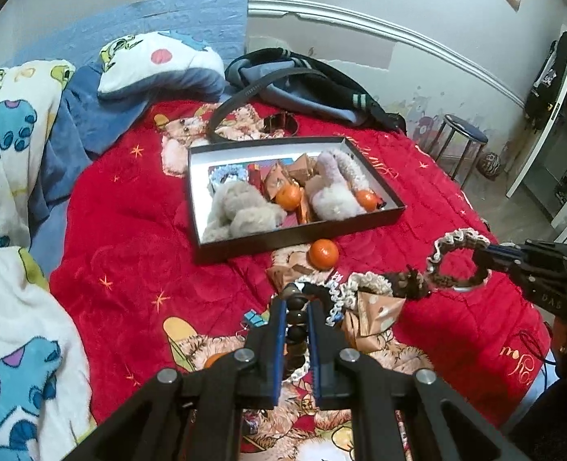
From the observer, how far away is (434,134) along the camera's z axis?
1356 mm

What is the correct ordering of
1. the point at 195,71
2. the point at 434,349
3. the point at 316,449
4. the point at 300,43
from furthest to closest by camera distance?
1. the point at 300,43
2. the point at 195,71
3. the point at 434,349
4. the point at 316,449

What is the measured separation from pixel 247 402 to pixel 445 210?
496 mm

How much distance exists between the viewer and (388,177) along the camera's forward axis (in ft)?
1.52

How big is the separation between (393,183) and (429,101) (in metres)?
1.18

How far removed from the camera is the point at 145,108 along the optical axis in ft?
1.53

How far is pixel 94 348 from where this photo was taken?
202 mm

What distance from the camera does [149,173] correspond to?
392 millimetres

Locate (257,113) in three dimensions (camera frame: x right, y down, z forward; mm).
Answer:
(-67, -293, 581)

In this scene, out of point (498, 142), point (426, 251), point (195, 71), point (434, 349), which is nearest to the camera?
point (434, 349)

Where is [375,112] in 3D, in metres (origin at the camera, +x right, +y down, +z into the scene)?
(0.232, -0.305, 0.566)

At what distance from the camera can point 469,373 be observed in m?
0.22

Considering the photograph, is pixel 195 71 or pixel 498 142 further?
pixel 498 142

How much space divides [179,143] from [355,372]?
51.5 centimetres

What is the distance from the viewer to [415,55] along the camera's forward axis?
932 mm

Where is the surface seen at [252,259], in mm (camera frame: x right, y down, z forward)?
(-39, 35, 310)

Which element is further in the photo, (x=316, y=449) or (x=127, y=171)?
(x=127, y=171)

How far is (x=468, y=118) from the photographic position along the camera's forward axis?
1299 mm

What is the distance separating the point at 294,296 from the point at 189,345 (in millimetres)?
177

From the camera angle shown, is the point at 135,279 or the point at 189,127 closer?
the point at 135,279

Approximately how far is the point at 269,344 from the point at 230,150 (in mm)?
391

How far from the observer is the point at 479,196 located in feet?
4.66

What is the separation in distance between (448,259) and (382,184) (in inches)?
6.73
